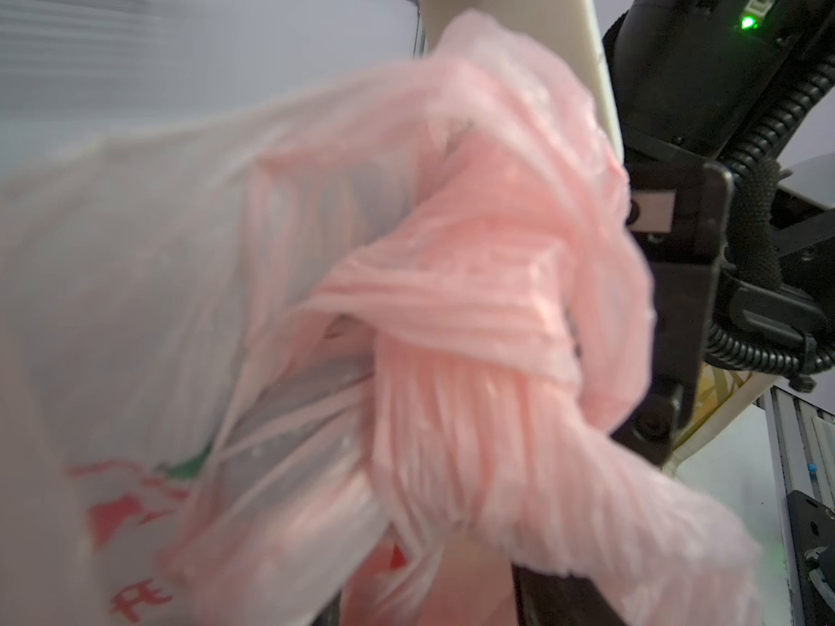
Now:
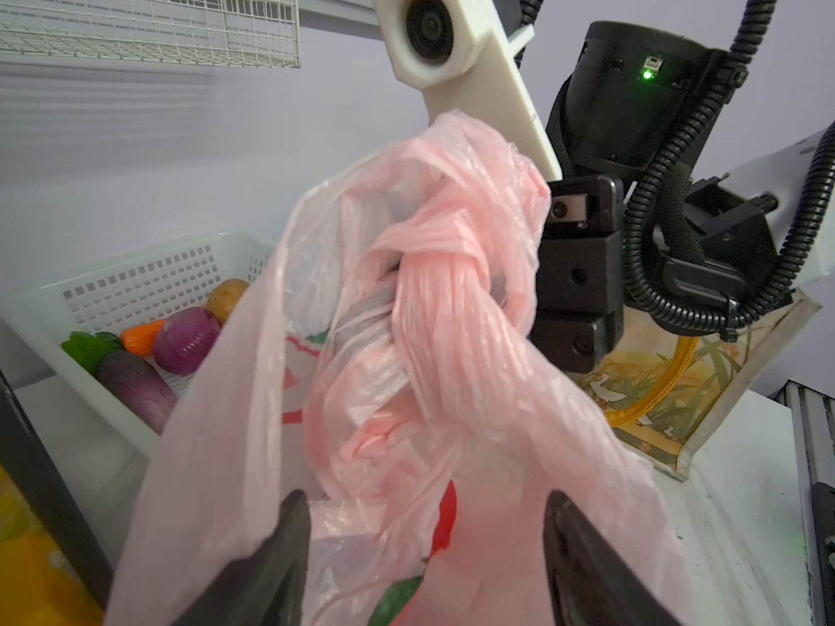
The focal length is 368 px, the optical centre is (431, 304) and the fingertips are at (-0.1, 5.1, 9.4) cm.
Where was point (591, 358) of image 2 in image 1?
[664, 447]
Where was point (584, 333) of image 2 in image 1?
[652, 410]
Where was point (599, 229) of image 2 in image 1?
[692, 250]
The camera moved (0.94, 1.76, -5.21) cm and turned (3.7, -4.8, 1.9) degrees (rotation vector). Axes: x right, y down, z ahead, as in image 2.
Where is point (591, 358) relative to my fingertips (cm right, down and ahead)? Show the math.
Match in image 1: (664, 447)
Lens distortion: small
Without the rotation = (664, 447) rotated by (-3.7, 4.8, -1.9) degrees = (723, 476)
Parallax in x = 723 - 591 = 132 px
Pixels from centre = 723 - 431 = 292 px
Depth = (focal length × move right - pixels from centre × move ahead) / parallax = (368 × 0.94 - 292 × (-5.21)) / 132 = (345.92 - (-1521.32)) / 132 = 1867.24 / 132 = 14.1 cm
Right of the camera = (x - centre x) × depth / focal length = (591 - 431) × 14.1 / 368 = 6.1 cm
Down from the camera = (y - centre y) × depth / focal length = (358 - 304) × 14.1 / 368 = 2.1 cm
From the fingertips = (right, down, depth) - fingertips = (6.1, 2.1, 14.1) - (-0.1, 5.1, 9.4) = (6.2, -3.0, 4.7) cm
Between the fingers? no
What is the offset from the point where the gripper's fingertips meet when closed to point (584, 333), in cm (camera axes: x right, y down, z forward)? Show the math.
Match in image 1: (652, 410)
Lens distortion: small
Without the rotation = (652, 410) rotated by (-3.7, 4.8, -1.9) degrees = (706, 435)
Parallax in x = 706 - 584 = 122 px
Pixels from centre = 706 - 431 = 275 px
Depth = (focal length × move right - pixels from centre × move ahead) / parallax = (368 × 0.94 - 275 × (-5.21)) / 122 = (345.92 - (-1432.75)) / 122 = 1778.67 / 122 = 14.6 cm
Right of the camera = (x - centre x) × depth / focal length = (584 - 431) × 14.6 / 368 = 6.1 cm
Down from the camera = (y - centre y) × depth / focal length = (333 - 304) × 14.6 / 368 = 1.2 cm
From the fingertips = (right, down, depth) - fingertips = (6.1, 1.2, 14.6) - (-0.1, 5.1, 9.4) = (6.2, -3.9, 5.2) cm
Between the fingers? no
